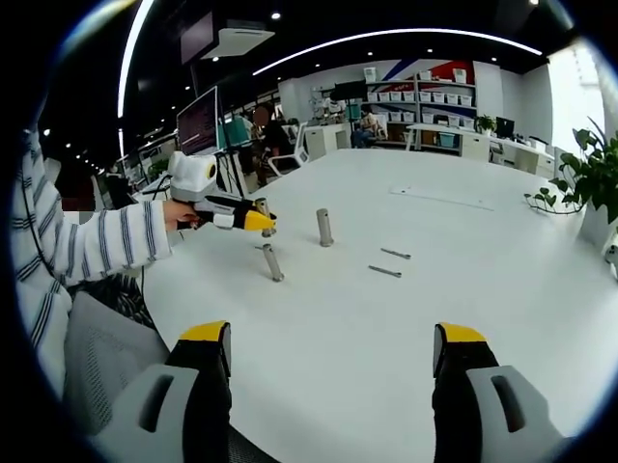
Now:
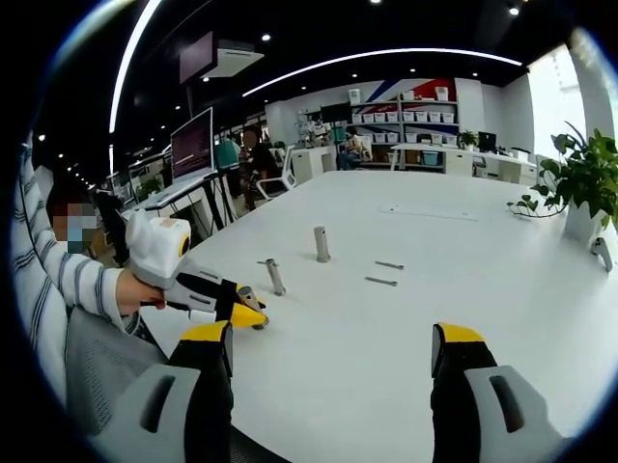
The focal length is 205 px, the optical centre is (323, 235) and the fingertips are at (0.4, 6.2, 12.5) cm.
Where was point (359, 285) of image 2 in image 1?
[362, 274]
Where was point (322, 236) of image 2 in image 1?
[324, 219]
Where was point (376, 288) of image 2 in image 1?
[379, 278]
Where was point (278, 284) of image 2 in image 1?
[276, 270]
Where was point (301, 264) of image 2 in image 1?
[303, 248]
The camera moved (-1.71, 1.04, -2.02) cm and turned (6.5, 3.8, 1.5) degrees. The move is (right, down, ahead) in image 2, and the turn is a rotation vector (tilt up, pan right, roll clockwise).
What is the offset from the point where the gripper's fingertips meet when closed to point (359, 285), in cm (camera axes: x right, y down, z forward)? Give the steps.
In image 1: (362, 274)
Lens distortion: too large to triangulate
Depth ~ 30.7 cm
Right of the camera ~ 5.6 cm
Down from the camera ~ 7.9 cm
Offset = (right, down, depth) - fingertips = (5.6, 7.9, 30.7) - (0.4, 6.2, 12.5) = (5.2, 1.7, 18.2) cm
Between the fingers? no
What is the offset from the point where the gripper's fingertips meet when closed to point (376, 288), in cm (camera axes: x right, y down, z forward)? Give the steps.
In image 1: (379, 278)
Lens distortion: too large to triangulate
Depth ~ 29.5 cm
Right of the camera ~ 8.0 cm
Down from the camera ~ 8.1 cm
Offset = (right, down, depth) - fingertips = (8.0, 8.1, 29.5) - (0.4, 6.2, 12.5) = (7.6, 1.9, 17.0) cm
Between the fingers? no
